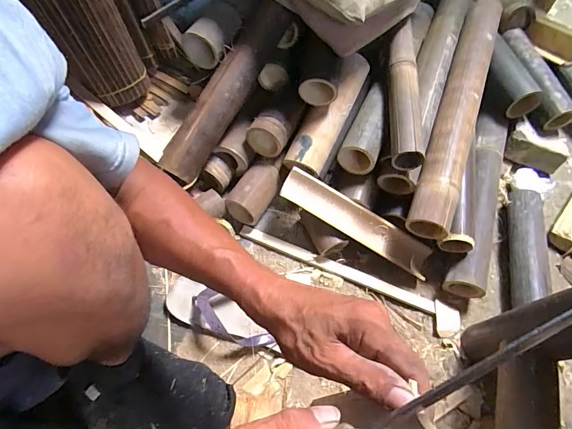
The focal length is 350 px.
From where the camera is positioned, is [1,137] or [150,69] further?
[150,69]

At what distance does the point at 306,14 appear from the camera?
58.5 centimetres

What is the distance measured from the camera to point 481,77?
2.167ft

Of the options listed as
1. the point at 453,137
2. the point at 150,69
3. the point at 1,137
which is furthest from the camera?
the point at 150,69

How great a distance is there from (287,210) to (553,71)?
0.648 meters

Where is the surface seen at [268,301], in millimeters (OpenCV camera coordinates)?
(-15, 72, 287)

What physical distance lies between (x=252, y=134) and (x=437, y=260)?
50.0cm

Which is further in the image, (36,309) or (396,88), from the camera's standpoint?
(396,88)

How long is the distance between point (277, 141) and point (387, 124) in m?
0.196

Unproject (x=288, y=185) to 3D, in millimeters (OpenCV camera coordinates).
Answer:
(3, -50, 610)

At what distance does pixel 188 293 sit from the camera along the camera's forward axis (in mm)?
582

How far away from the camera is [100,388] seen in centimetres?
50.6

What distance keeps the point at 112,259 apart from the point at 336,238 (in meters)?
0.464

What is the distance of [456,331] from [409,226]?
0.197m

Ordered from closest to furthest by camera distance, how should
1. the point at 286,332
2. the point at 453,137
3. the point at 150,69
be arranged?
the point at 286,332, the point at 453,137, the point at 150,69

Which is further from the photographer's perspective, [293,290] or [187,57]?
[187,57]

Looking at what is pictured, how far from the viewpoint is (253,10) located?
2.078 ft

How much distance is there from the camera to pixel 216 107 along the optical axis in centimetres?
58.6

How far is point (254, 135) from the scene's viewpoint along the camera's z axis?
0.639m

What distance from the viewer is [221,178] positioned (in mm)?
653

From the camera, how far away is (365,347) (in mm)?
249

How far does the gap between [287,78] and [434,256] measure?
0.503 m

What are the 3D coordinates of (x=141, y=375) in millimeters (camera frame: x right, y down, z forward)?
(-215, 239, 511)
